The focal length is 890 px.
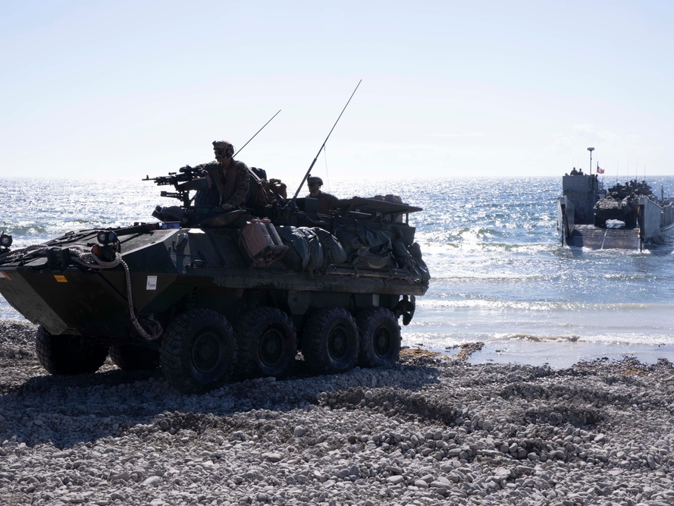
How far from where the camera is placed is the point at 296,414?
8686mm

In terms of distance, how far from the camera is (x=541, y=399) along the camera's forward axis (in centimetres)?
984

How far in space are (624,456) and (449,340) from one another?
913 cm

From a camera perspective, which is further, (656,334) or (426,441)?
(656,334)

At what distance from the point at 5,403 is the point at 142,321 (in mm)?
1563

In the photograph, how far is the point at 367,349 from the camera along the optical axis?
12.0 m

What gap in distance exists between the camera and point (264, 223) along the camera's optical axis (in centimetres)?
1036

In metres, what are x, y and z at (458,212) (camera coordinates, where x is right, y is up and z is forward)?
(10.16, 3.37, 74.69)

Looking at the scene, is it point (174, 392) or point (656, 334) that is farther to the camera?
point (656, 334)

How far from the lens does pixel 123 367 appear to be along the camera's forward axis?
11.5 m

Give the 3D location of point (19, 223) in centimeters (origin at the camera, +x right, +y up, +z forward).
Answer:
(-1988, 185, 5617)

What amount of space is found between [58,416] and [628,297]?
1977 centimetres

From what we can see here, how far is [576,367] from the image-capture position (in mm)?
13064

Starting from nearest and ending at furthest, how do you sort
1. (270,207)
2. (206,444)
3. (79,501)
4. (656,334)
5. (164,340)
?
1. (79,501)
2. (206,444)
3. (164,340)
4. (270,207)
5. (656,334)

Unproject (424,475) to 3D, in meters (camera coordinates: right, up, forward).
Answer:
(0.68, -1.72, 6.89)

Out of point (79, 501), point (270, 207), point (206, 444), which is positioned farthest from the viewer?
point (270, 207)

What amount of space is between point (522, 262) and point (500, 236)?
1445 centimetres

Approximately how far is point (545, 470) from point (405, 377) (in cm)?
400

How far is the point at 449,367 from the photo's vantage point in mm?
12434

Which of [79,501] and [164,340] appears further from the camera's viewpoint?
[164,340]

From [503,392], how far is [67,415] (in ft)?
15.2

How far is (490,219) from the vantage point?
65.2 meters

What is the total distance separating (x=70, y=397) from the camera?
9.46 meters
